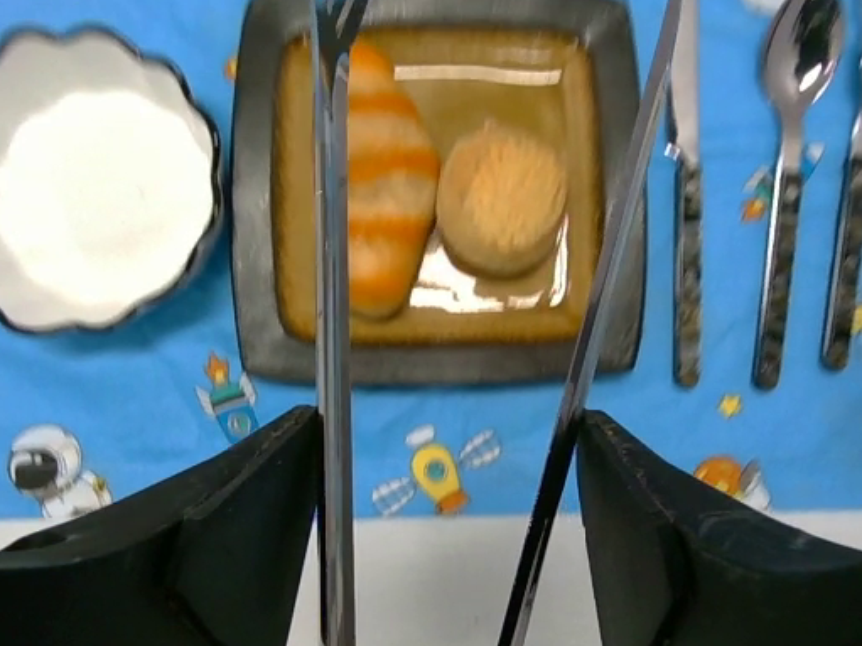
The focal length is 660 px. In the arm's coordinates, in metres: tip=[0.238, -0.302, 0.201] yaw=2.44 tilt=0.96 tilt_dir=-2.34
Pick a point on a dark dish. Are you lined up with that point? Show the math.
Dark dish: at (451, 365)
Where the gripper would land if lowered vertically: (428, 408)
Gap right in the image ≈ 0.011 m
Gap up in the image ≈ 0.021 m
Image right, in the arm's axes = (cos(yaw), sin(yaw)) = (cos(2.44), sin(2.44)) = (-0.764, 0.645)
Image up, in the arm's axes = (-sin(yaw), cos(yaw)) = (-0.645, -0.764)
Move = gap right · image right + gap up · image up = 0.011 · (-0.764, 0.645) + 0.021 · (-0.645, -0.764) = (-0.022, -0.009) m
Goal = tip + move = (0.238, -0.302) + (-0.022, -0.009) = (0.216, -0.311) m
Length of the move = √((-0.022)² + (-0.009)²) = 0.024 m
Lined up (within 0.02 m)? 0.024 ≥ 0.02, so no
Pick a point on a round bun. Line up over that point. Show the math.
Round bun: at (503, 196)
Where the gripper would land if lowered vertically: (428, 408)
Gap right in the image ≈ 0.032 m
Gap up in the image ≈ 0.097 m
Image right, in the arm's axes = (cos(yaw), sin(yaw)) = (cos(2.44), sin(2.44)) = (-0.764, 0.645)
Image up, in the arm's axes = (-sin(yaw), cos(yaw)) = (-0.645, -0.764)
Move = gap right · image right + gap up · image up = 0.032 · (-0.764, 0.645) + 0.097 · (-0.645, -0.764) = (-0.087, -0.053) m
Goal = tip + move = (0.238, -0.302) + (-0.087, -0.053) = (0.151, -0.355) m
Length of the move = √((-0.087)² + (-0.053)²) = 0.102 m
Lined up before the move (within 0.02 m)? 0.102 ≥ 0.02, so no
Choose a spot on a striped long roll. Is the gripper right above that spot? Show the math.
Striped long roll: at (392, 191)
Where the gripper would land if lowered vertically: (428, 408)
Gap right in the image ≈ -0.018 m
Gap up in the image ≈ 0.100 m
Image right, in the arm's axes = (cos(yaw), sin(yaw)) = (cos(2.44), sin(2.44)) = (-0.764, 0.645)
Image up, in the arm's axes = (-sin(yaw), cos(yaw)) = (-0.645, -0.764)
Move = gap right · image right + gap up · image up = -0.018 · (-0.764, 0.645) + 0.100 · (-0.645, -0.764) = (-0.051, -0.088) m
Goal = tip + move = (0.238, -0.302) + (-0.051, -0.088) = (0.187, -0.390) m
Length of the move = √((-0.051)² + (-0.088)²) = 0.102 m
Lined up (within 0.02 m)? 0.102 ≥ 0.02, so no
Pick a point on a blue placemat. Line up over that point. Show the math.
Blue placemat: at (130, 392)
Where the gripper would land if lowered vertically: (428, 408)
Gap right in the image ≈ -0.149 m
Gap up in the image ≈ 0.008 m
Image right, in the arm's axes = (cos(yaw), sin(yaw)) = (cos(2.44), sin(2.44)) = (-0.764, 0.645)
Image up, in the arm's axes = (-sin(yaw), cos(yaw)) = (-0.645, -0.764)
Move = gap right · image right + gap up · image up = -0.149 · (-0.764, 0.645) + 0.008 · (-0.645, -0.764) = (0.109, -0.102) m
Goal = tip + move = (0.238, -0.302) + (0.109, -0.102) = (0.347, -0.404) m
Length of the move = √(0.109² + (-0.102)²) = 0.149 m
Lined up before the move (within 0.02 m)? 0.149 ≥ 0.02, so no
